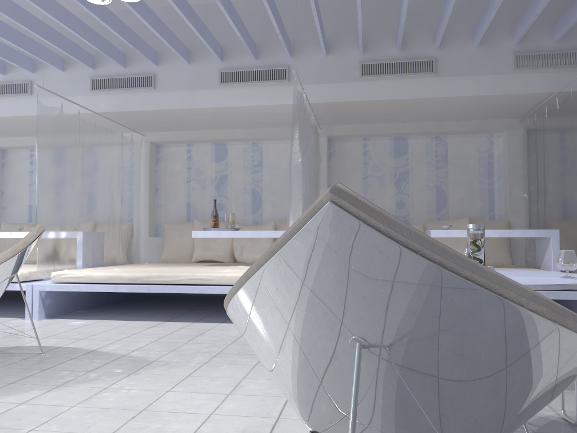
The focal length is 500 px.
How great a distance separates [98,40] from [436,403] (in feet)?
15.5

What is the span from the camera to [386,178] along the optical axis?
592 cm

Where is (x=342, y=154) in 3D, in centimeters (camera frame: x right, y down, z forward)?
(65, -74, 601)

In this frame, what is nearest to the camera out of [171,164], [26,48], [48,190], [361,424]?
[361,424]

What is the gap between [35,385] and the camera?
2280 mm

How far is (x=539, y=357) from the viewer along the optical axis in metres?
0.88

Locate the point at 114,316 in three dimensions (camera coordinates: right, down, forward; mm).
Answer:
(-1521, 870, 4373)

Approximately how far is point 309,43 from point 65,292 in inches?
129

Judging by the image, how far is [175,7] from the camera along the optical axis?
3.86 meters

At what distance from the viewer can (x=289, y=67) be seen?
4933 millimetres

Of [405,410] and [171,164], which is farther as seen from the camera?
[171,164]

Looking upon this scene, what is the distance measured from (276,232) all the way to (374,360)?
372cm

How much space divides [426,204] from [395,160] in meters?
0.63

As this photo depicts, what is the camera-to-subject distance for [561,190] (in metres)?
4.40

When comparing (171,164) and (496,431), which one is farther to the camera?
(171,164)

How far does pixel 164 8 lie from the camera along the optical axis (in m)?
5.18

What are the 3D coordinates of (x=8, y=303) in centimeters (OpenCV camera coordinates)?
(-297, 92, 529)

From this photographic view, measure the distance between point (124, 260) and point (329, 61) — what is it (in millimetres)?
3111

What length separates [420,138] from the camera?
588 centimetres

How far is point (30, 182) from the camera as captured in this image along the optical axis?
21.8ft

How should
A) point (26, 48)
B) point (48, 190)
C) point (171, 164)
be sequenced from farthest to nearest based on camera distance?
point (171, 164) → point (26, 48) → point (48, 190)

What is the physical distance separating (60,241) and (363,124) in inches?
135

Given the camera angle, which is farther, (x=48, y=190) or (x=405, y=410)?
(x=48, y=190)
